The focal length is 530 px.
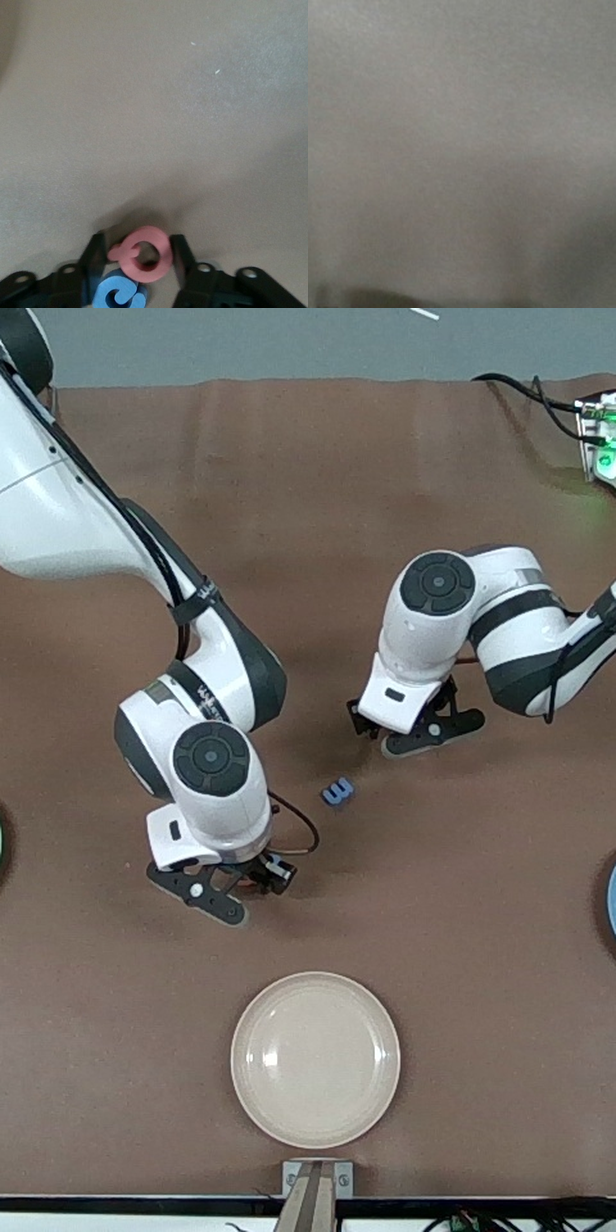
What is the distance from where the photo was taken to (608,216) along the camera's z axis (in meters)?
0.154

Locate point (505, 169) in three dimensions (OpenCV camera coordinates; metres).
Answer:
(0.012, 0.004, 0.150)

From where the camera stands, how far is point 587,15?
0.471 feet

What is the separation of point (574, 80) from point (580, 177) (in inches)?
1.08

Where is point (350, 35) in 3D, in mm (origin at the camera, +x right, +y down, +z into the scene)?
(-30, -32, 141)

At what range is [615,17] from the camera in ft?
0.473

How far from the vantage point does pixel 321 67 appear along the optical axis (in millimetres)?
142

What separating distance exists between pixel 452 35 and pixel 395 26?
0.051ft

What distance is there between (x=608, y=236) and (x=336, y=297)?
8.2cm

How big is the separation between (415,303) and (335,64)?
0.073 metres

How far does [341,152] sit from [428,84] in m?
0.031

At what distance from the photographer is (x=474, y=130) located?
14.7cm

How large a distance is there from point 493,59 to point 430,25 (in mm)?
19

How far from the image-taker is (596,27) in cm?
14.4

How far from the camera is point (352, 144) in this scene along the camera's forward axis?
5.74 inches

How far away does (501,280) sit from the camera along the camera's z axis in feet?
0.509

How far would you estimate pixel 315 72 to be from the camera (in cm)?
14.2

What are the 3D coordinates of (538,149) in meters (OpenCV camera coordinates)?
(0.021, -0.001, 0.149)
